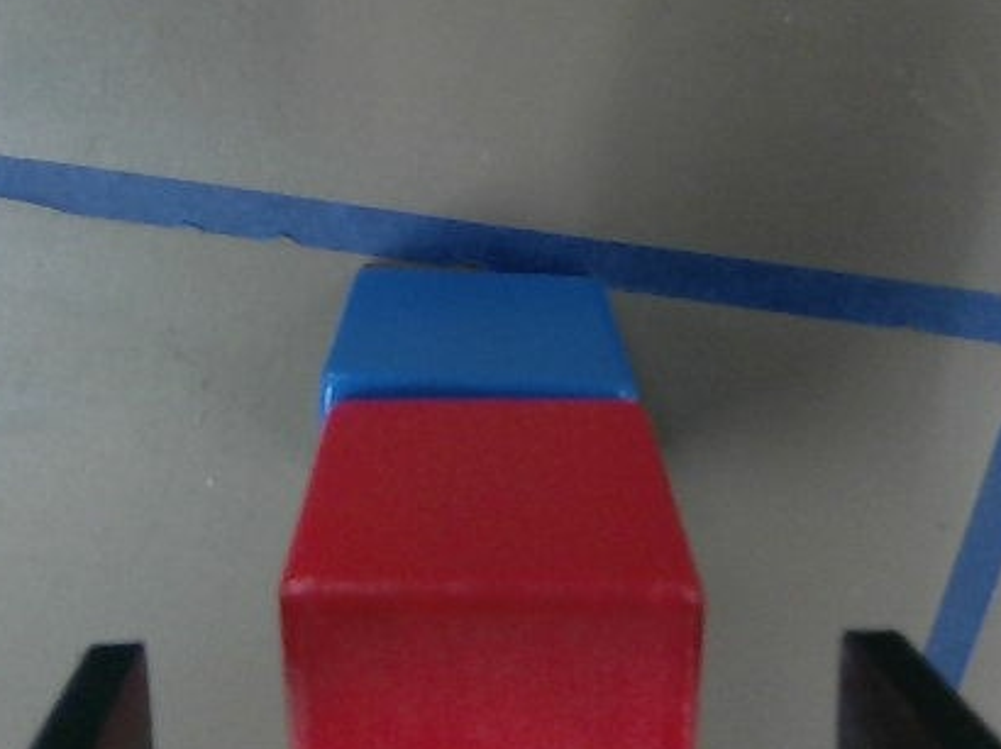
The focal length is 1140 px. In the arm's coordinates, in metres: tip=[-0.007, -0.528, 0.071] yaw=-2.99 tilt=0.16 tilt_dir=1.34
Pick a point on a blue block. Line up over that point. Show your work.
Blue block: at (423, 333)
Going straight down, the gripper lands at: (486, 662)
Offset right in the picture ≈ -0.010 m
Offset up in the picture ≈ 0.036 m
Picture right, in the arm's axes = (cos(yaw), sin(yaw)) = (cos(-2.99), sin(-2.99)) = (-0.989, -0.151)
Picture up, in the arm's axes = (-sin(yaw), cos(yaw)) = (0.151, -0.989)
Move = offset right · picture right + offset up · picture up = -0.010 · (-0.989, -0.151) + 0.036 · (0.151, -0.989) = (0.015, -0.034) m
Goal = tip + move = (-0.007, -0.528) + (0.015, -0.034) = (0.008, -0.562) m
Length of the move = √(0.015² + (-0.034)²) = 0.037 m
Lined up already (within 0.02 m)? 0.037 ≥ 0.02, so no
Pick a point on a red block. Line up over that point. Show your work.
Red block: at (491, 594)
Going straight down, the gripper lands at: (486, 662)
Offset right in the picture ≈ 0.000 m
Offset up in the picture ≈ 0.025 m
Picture right, in the arm's axes = (cos(yaw), sin(yaw)) = (cos(-2.99), sin(-2.99)) = (-0.989, -0.151)
Picture up, in the arm's axes = (-sin(yaw), cos(yaw)) = (0.151, -0.989)
Move = offset right · picture right + offset up · picture up = 0.000 · (-0.989, -0.151) + 0.025 · (0.151, -0.989) = (0.004, -0.025) m
Goal = tip + move = (-0.007, -0.528) + (0.004, -0.025) = (-0.003, -0.553) m
Length of the move = √(0.004² + (-0.025)²) = 0.025 m
Lined up already (within 0.02 m)? 0.025 ≥ 0.02, so no
